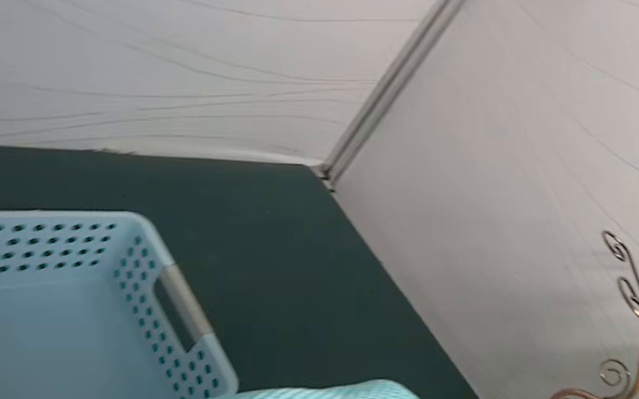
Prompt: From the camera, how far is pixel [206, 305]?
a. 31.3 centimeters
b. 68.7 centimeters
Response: b. 68.7 centimeters

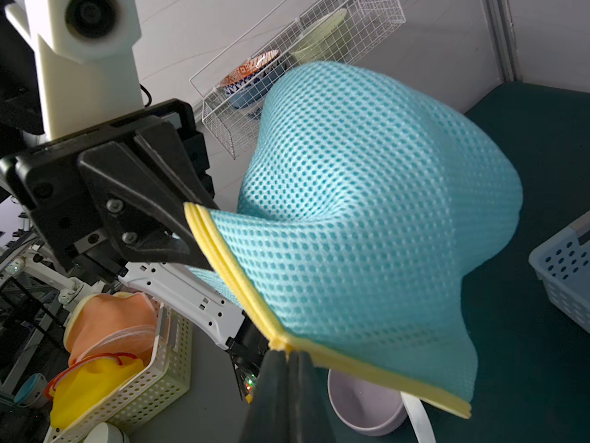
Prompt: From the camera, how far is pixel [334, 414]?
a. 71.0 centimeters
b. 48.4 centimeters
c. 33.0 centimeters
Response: b. 48.4 centimeters

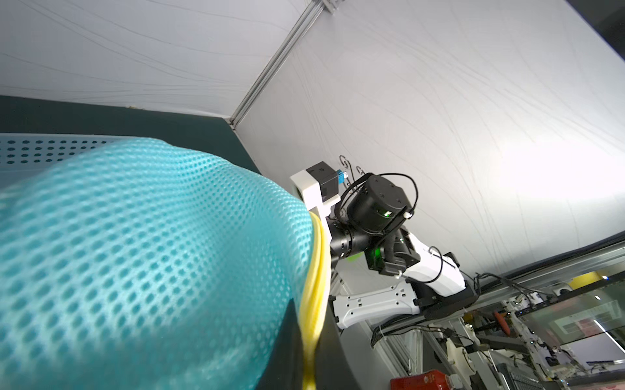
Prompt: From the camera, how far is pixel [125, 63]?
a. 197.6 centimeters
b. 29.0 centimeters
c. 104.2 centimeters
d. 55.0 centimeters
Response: d. 55.0 centimeters

